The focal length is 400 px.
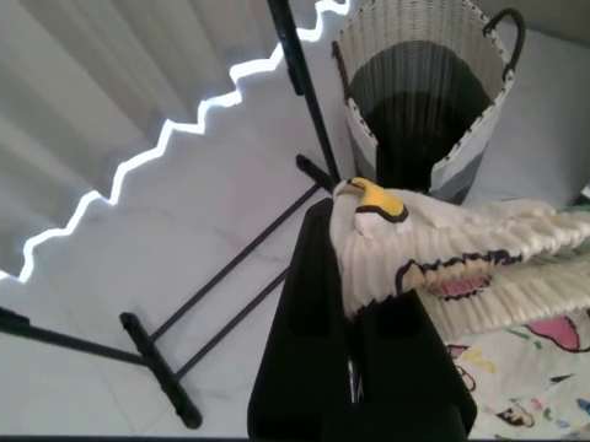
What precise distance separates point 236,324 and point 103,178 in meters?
0.685

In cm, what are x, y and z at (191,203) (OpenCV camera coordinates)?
(-34.1, -5.8, 133.2)

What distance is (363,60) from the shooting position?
995 mm

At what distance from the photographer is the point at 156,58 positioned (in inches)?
48.68

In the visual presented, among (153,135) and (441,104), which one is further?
(153,135)

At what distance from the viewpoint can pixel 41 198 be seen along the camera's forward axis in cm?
124.2

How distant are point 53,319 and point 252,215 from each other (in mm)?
692

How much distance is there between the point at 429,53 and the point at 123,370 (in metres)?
1.193

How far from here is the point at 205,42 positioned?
1.342 metres

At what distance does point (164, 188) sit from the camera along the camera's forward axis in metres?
1.380

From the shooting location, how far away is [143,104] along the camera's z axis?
1.311 meters

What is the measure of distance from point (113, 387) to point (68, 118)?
0.777 metres

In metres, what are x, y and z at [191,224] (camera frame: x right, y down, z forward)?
(-0.332, 0.011, 1.296)

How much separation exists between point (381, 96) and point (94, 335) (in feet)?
3.574

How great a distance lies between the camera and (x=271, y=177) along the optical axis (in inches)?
51.77

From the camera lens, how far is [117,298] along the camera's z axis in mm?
1229

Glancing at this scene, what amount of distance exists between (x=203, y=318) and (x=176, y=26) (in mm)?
888

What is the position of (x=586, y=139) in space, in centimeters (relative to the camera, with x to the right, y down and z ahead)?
(84.1, -23.6, 112.8)

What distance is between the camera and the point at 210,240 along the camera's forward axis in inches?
49.44

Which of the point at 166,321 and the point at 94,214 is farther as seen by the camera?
the point at 94,214

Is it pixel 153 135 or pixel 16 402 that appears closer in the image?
pixel 16 402
